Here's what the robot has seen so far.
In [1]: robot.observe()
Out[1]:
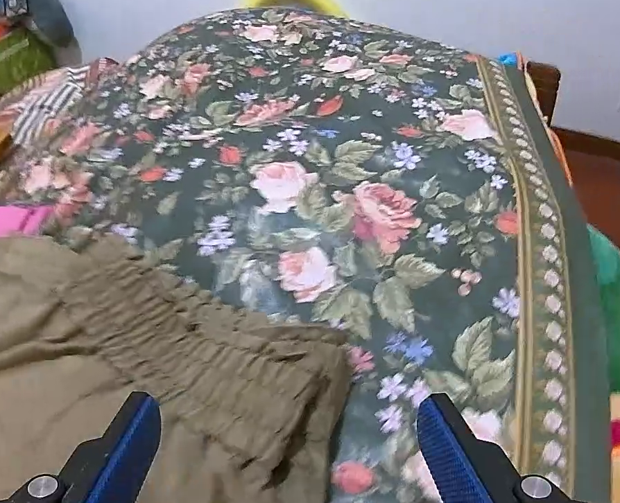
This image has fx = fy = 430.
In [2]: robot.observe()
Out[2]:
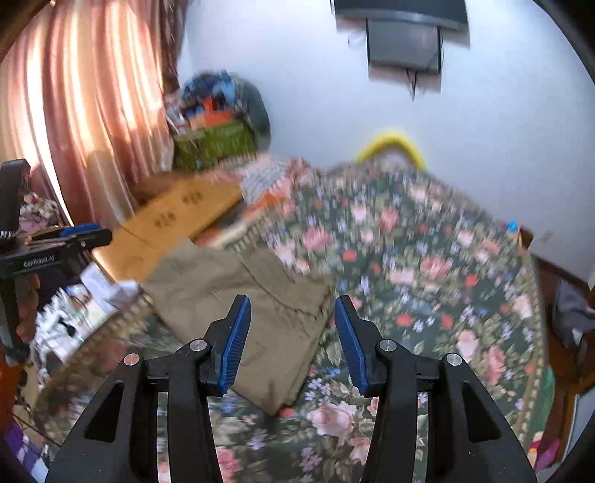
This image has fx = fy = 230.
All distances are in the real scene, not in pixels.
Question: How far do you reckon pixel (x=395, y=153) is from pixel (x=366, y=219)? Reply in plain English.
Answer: Looks like 0.942 m.

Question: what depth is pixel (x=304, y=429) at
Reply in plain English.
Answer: It's about 0.193 m away.

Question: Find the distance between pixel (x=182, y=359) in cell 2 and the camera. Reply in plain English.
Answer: I'd estimate 0.065 m.

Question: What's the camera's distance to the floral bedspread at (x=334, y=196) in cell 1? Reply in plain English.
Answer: I'd estimate 0.285 m.

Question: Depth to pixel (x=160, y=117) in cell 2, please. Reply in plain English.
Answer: It's roughly 1.285 m from the lens.

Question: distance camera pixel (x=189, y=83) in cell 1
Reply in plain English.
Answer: Its depth is about 0.510 m.

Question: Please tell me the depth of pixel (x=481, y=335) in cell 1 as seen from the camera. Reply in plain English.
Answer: That's 0.230 m.

